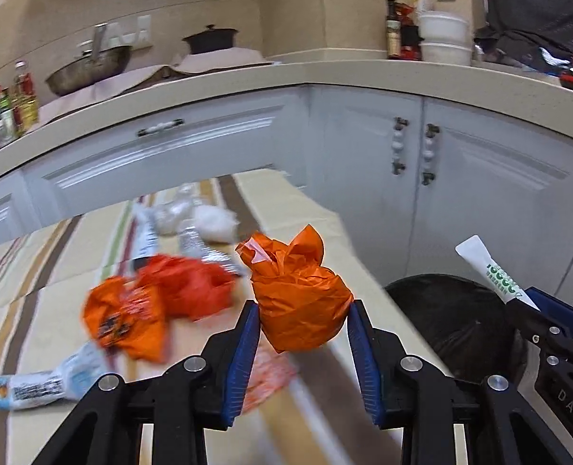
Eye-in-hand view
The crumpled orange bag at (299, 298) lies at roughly 11.5 cm from the camera.
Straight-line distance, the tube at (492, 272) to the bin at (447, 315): 33.2 cm.
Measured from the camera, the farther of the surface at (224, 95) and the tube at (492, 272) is the surface at (224, 95).
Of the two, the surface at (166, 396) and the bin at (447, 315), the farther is the bin at (447, 315).
